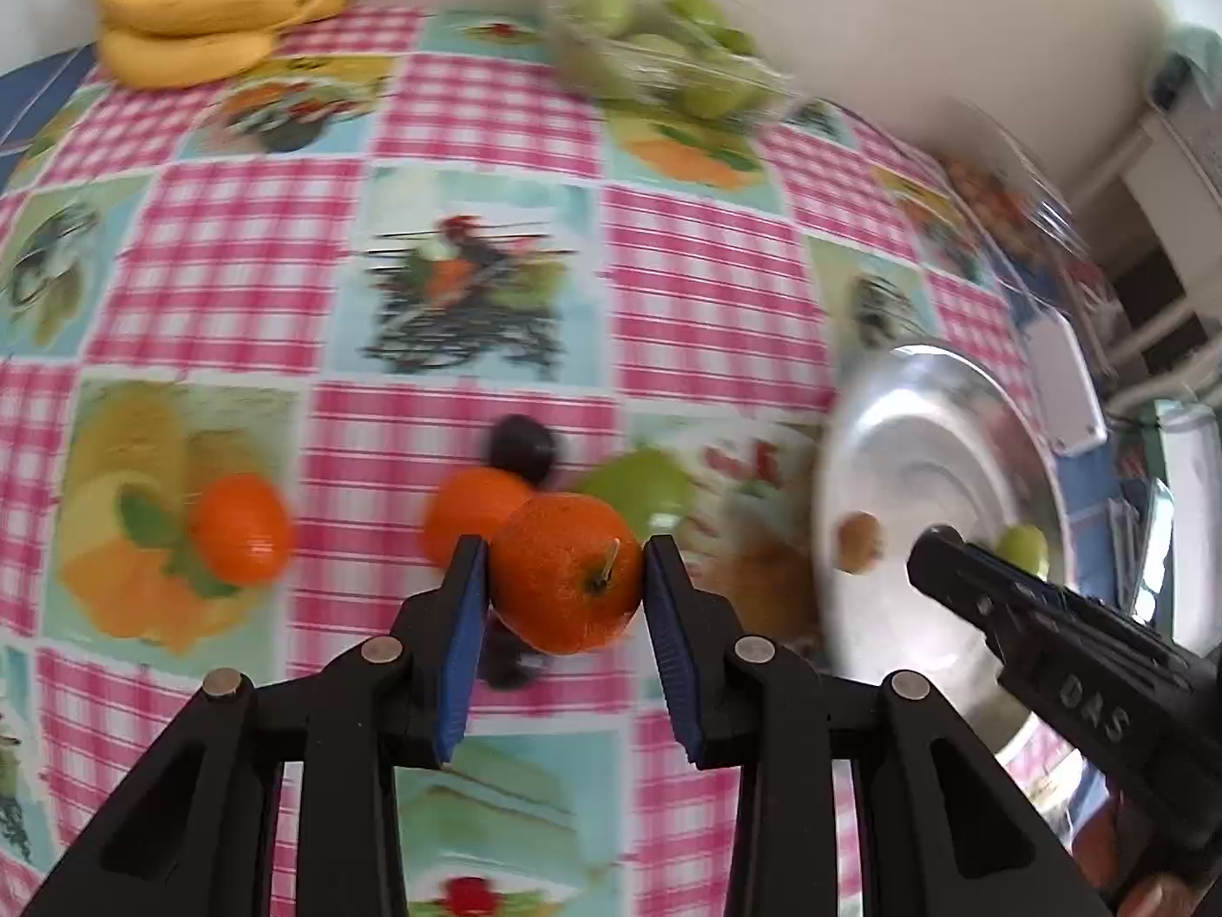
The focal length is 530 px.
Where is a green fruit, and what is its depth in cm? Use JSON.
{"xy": [647, 485], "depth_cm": 17.4}
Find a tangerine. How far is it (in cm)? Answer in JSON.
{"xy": [474, 501], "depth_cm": 15.9}
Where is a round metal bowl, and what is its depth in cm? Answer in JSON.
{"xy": [927, 442], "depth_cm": 25.2}
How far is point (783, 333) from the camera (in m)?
0.256
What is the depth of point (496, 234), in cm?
23.9
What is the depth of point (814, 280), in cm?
27.7
